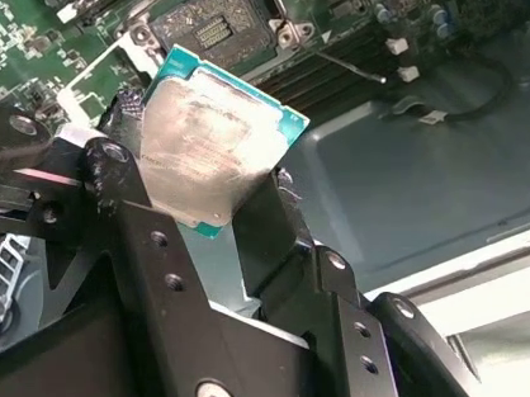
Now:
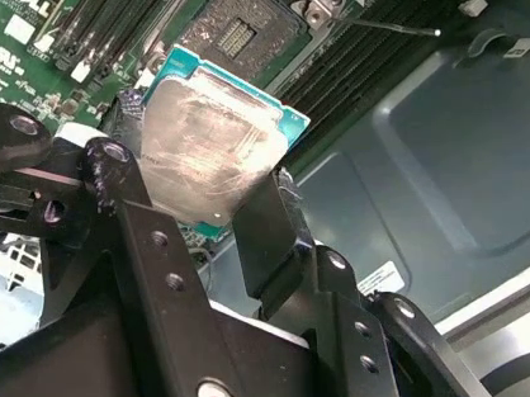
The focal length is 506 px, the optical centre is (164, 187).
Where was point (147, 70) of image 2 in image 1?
[128, 35]
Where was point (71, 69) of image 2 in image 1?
[58, 8]
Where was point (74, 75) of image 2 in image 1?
[59, 14]
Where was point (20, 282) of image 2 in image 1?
out of view
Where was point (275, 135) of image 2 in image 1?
moved
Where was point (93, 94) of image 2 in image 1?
[69, 38]
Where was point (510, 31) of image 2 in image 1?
[428, 102]
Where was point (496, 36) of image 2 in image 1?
[417, 102]
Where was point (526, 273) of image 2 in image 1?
[397, 284]
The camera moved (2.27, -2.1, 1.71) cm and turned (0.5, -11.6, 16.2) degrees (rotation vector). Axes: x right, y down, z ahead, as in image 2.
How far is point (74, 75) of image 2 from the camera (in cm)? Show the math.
In image 1: (59, 14)
Lens distortion: small
With the camera's turn undone = (59, 14) rotated by (-0.5, 11.6, -16.2) degrees = (120, 45)
Shift in x = 120 - 74 = 46 px
Pixels from centre = 120 - 164 = -44 px
Depth = (focal length · move right - pixels from centre · move ahead) / shift = (506 · 2.27 - (-44) · 1.71) / 46 = (1148.62 - (-75.24)) / 46 = 1223.86 / 46 = 26.6 cm
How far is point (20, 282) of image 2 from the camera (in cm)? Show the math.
In image 1: out of view, so can't triangulate
Estimated depth ≈ 26.8 cm
